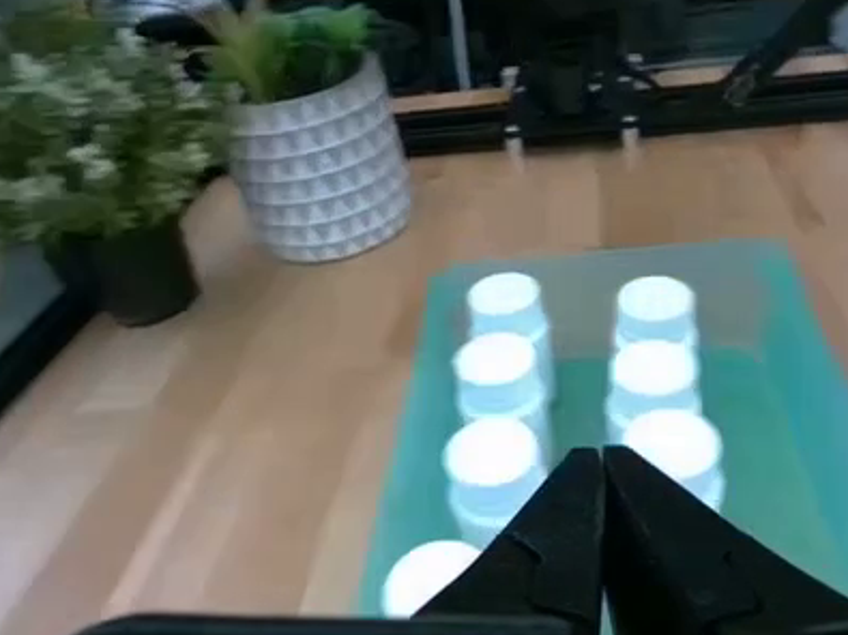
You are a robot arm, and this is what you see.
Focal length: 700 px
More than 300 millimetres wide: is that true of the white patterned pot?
no
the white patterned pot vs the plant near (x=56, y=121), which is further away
the white patterned pot
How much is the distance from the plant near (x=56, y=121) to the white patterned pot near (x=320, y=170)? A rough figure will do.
165 millimetres
